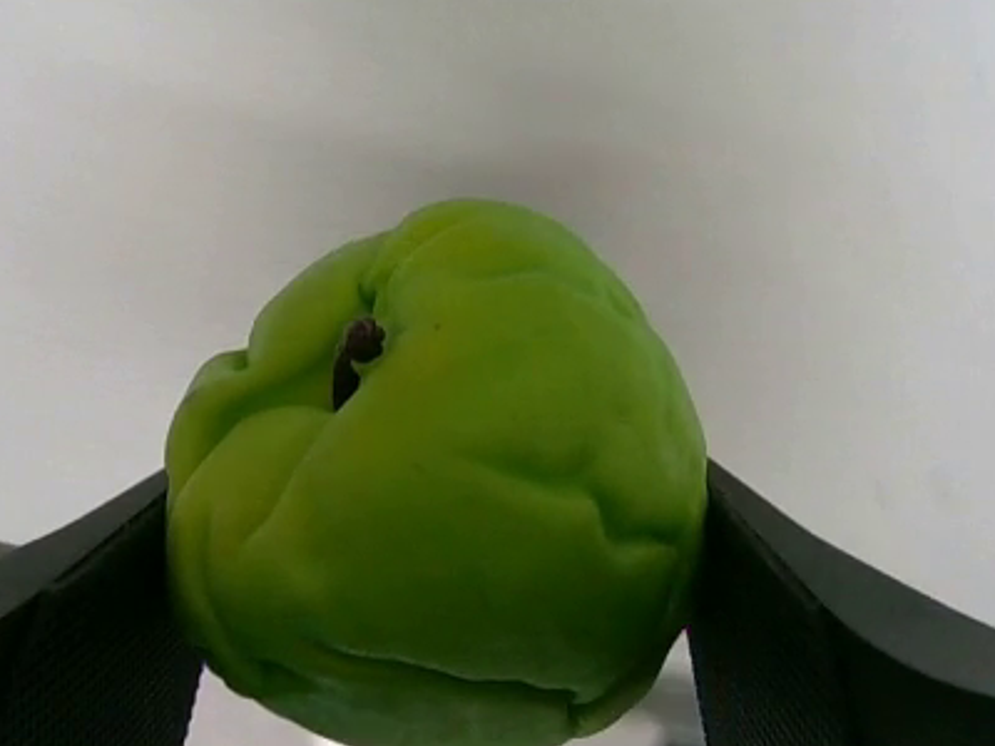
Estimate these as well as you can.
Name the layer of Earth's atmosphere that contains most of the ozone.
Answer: The stratosphere contains most of the ozone.
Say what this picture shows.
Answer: A lumpy green object that looks like a fruit or vegetable, with a small dark brown stem, is held between two black gripper fingers above a pale surface.
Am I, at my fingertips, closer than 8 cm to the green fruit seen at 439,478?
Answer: yes
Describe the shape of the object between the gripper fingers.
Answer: It is roughly round, with uneven bulges and creases.
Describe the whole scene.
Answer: A close-up view shows a bumpy green item, likely a fruit or vegetable, with a dark stub set in a fold near its upper left. Black gripper fingers sit on either side of it, at the lower left and lower right. The background is a plain whitish-grey surface with soft shadows.
